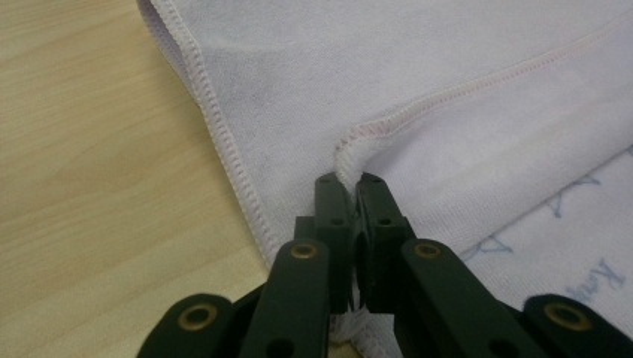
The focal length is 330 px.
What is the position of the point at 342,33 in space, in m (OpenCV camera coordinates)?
(0.014, -0.076, 0.169)

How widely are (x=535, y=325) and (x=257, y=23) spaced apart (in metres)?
0.163

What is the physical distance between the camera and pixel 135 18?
16.9cm

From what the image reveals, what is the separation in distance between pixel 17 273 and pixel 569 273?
0.194m

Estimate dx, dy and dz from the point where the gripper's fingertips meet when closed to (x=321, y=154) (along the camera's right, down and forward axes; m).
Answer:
(-0.008, -0.017, 0.013)

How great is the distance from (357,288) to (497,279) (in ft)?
0.198

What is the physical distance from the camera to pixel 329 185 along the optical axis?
10.0 cm

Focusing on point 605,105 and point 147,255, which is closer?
point 147,255

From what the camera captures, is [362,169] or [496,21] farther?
[496,21]

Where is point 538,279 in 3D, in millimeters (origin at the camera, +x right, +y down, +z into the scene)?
(81, 37, 118)

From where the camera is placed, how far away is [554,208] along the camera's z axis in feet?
0.454

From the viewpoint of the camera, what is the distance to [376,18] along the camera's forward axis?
0.179 m

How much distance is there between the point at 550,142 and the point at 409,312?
13.3cm

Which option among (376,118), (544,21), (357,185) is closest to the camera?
(357,185)

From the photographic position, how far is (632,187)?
15.2cm

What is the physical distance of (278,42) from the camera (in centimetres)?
15.7

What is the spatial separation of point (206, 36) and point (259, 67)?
27 mm

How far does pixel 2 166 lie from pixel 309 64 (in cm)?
13.0

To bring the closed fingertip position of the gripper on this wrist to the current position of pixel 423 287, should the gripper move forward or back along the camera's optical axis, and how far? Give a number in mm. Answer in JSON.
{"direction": "back", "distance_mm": 53}

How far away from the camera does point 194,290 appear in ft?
0.346

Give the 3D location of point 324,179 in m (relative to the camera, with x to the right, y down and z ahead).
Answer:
(0.003, 0.000, 0.107)

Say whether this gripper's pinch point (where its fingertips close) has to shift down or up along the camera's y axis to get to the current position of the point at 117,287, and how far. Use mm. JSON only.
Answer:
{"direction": "down", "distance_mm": 28}

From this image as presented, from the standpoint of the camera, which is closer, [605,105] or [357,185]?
[357,185]

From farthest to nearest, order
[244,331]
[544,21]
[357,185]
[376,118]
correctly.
1. [544,21]
2. [376,118]
3. [357,185]
4. [244,331]

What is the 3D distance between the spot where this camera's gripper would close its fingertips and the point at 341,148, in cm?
2.2

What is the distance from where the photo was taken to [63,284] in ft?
0.340

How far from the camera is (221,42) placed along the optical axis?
0.144 metres
